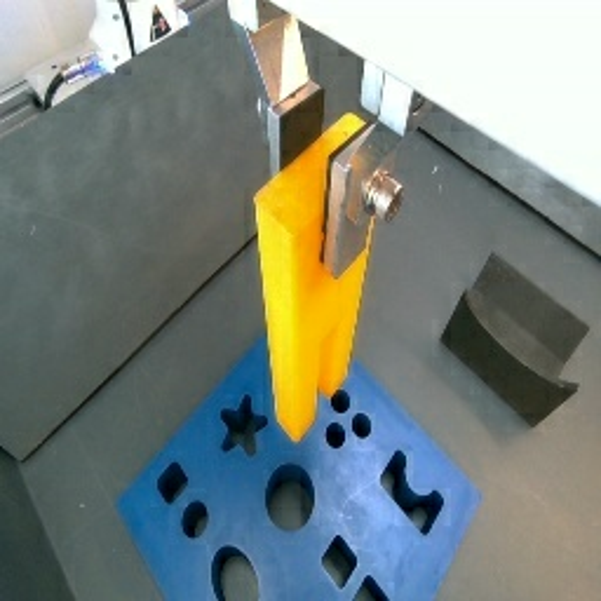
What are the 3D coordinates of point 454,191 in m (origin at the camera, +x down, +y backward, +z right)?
(-0.127, -0.552, 0.243)

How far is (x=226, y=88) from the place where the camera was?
1.534 feet

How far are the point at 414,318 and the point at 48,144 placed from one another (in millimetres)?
428

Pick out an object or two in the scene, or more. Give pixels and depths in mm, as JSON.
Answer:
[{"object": "blue block", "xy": [177, 501], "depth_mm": 319}, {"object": "bar", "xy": [306, 294], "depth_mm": 151}]

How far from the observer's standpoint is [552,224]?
522 mm

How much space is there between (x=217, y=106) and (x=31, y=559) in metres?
0.406

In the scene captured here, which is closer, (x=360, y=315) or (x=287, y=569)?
(x=287, y=569)

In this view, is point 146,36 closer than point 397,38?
No

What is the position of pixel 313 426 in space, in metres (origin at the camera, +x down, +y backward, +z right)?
(0.087, -0.347, 0.019)

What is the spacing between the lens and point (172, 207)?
44.4 centimetres

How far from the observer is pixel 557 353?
426 mm

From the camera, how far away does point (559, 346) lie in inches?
16.70

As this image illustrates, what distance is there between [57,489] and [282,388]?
306 mm

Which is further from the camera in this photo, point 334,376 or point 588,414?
point 588,414

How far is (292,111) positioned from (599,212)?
1.751 ft

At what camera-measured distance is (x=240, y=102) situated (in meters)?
0.481

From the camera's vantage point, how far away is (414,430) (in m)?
0.345

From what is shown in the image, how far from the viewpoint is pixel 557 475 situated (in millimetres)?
375
